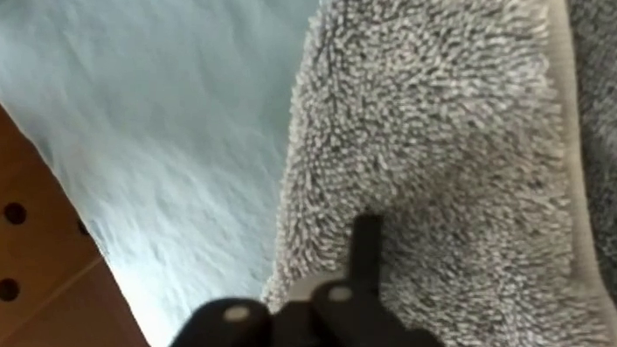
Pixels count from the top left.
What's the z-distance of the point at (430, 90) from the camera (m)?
Roughly 0.158 m.
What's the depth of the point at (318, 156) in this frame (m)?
I'd estimate 0.164 m.
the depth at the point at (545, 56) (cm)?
15.1 cm or so.
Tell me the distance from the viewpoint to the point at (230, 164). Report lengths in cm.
It's 24.3 cm away.
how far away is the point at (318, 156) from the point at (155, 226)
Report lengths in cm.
Around 12.9 cm, point to point.
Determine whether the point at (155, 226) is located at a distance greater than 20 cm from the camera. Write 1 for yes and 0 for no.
1
